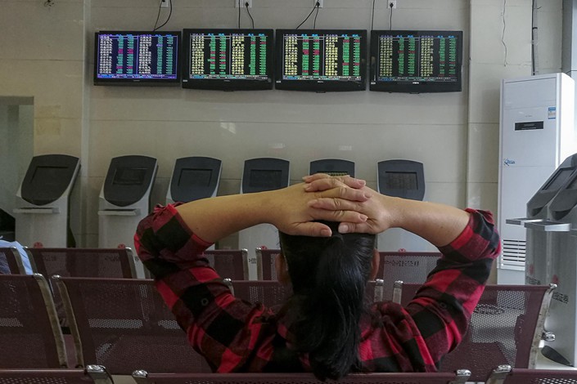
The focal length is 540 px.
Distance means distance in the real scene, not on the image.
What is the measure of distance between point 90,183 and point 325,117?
2421 millimetres

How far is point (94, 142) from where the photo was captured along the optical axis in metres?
5.36

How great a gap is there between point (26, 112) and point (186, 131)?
2639 millimetres

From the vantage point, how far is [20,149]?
6664mm

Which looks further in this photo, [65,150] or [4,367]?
[65,150]

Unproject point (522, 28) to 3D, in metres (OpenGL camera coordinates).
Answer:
(2.22, 1.56, -5.11)

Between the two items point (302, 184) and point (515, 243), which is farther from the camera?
point (515, 243)

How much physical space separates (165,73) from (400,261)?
3.55 metres

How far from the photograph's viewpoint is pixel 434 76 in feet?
16.3

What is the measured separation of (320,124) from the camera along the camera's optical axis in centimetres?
530

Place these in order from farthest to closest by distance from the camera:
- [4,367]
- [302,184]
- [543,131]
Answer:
[543,131] → [4,367] → [302,184]

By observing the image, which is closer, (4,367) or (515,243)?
(4,367)

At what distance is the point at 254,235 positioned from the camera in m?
4.76

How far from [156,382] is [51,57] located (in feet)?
16.9

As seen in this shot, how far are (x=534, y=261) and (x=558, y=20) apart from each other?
3105 mm

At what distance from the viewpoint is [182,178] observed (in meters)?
4.88

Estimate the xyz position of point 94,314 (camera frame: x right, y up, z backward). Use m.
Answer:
(-0.57, -0.36, -1.58)

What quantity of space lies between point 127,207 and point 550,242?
3338 mm

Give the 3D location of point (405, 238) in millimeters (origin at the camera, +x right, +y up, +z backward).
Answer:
(1017, -402, -4684)

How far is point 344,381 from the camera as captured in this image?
77 cm

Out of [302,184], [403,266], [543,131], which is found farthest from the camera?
[543,131]

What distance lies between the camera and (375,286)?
5.28 ft

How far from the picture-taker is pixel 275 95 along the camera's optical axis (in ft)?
17.3
